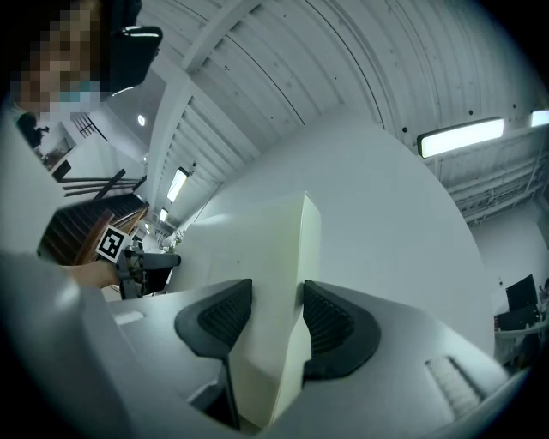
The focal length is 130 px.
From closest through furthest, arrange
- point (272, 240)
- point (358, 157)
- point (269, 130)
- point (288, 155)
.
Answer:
point (272, 240) → point (358, 157) → point (288, 155) → point (269, 130)

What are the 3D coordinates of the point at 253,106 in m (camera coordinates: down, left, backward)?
(-1.164, 0.246, -1.104)

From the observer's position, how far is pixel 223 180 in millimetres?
2072

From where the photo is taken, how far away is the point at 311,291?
0.274 ft

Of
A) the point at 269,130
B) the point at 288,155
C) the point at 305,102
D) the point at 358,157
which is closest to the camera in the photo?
the point at 358,157

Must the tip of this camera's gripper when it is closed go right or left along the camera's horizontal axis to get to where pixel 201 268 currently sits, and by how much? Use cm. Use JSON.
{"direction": "left", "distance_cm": 9.1}

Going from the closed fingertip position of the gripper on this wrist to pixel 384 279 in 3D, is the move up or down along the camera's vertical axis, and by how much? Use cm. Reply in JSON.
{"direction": "down", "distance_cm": 3.7}

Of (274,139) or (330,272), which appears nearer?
(330,272)

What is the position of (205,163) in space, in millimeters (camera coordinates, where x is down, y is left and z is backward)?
(-879, 1158, -1855)

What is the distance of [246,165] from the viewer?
1535 mm

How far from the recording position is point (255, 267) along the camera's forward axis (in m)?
0.11

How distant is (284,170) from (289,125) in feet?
2.99

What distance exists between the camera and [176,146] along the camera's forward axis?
1.67 m

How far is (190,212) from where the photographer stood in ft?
10.20

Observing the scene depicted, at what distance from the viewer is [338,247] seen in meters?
0.23

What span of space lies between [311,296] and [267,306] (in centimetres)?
4.1

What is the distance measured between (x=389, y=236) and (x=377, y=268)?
0.196 ft

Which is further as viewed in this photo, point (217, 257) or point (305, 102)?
point (305, 102)

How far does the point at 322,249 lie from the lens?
0.815 feet

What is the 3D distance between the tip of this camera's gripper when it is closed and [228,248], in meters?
0.06

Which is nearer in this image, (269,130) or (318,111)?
(318,111)

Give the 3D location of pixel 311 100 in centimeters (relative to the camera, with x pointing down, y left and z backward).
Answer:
(-110.3, -32.9, -95.4)

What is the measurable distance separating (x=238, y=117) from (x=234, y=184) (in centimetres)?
72.2

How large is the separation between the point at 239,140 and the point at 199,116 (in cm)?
77.2

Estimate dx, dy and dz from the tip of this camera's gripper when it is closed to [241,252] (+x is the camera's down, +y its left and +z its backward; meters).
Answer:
(-0.018, 0.028, -0.018)

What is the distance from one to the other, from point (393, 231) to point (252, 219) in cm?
22.8

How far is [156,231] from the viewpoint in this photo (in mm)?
4446
